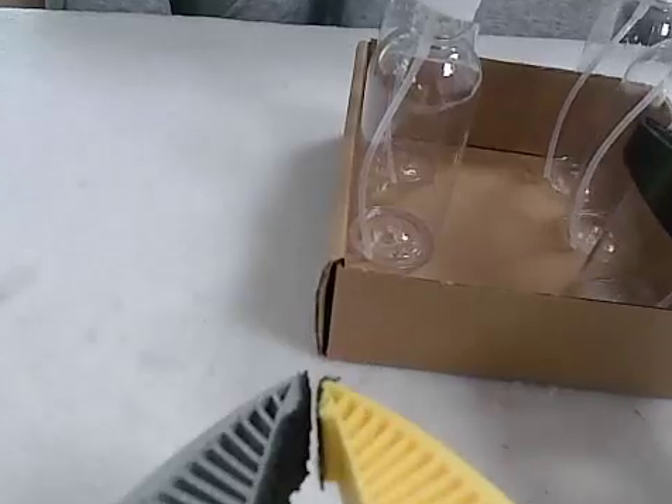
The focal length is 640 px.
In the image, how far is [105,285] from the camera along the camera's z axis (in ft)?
0.98

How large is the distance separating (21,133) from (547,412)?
1.061 ft

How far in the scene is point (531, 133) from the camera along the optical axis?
1.284 ft

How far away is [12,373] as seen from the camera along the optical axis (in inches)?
10.25

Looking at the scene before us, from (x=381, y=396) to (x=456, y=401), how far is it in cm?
3.1

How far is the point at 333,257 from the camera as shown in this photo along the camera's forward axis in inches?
9.11

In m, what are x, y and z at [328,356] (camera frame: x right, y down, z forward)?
(-0.003, 0.044, 0.269)

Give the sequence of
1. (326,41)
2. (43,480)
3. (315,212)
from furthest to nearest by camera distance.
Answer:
1. (326,41)
2. (315,212)
3. (43,480)

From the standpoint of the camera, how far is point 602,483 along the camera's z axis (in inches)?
9.39

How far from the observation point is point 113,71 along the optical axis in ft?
1.42

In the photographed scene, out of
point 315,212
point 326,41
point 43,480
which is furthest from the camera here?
point 326,41

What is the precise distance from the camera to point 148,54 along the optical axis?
0.46 m

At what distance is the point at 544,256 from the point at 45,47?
36.1cm

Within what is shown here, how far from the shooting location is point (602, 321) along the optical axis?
0.778ft

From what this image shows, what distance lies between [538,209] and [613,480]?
169 mm

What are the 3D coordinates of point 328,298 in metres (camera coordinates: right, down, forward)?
(-0.003, 0.018, 0.245)

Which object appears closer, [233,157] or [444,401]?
[444,401]

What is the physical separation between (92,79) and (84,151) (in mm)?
80

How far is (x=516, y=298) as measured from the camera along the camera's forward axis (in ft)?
0.77

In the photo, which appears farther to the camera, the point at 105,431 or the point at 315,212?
the point at 315,212

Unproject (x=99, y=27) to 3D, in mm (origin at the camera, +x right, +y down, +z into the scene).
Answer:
(-172, -163, 475)

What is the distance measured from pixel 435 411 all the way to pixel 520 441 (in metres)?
0.04
